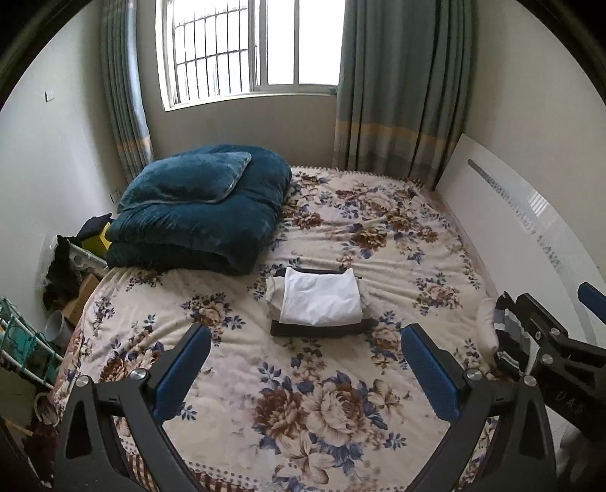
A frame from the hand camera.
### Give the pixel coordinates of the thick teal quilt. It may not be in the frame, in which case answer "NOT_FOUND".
(200, 208)

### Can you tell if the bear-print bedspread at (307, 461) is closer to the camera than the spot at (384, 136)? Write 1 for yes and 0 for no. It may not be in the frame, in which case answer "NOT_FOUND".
NOT_FOUND

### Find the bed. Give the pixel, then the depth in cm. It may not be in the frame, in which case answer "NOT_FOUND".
(379, 242), 105 cm

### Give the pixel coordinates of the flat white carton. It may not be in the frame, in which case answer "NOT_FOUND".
NOT_FOUND

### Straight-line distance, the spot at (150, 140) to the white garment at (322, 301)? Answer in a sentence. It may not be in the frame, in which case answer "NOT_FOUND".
The spot at (150, 140) and the white garment at (322, 301) are 217 cm apart.

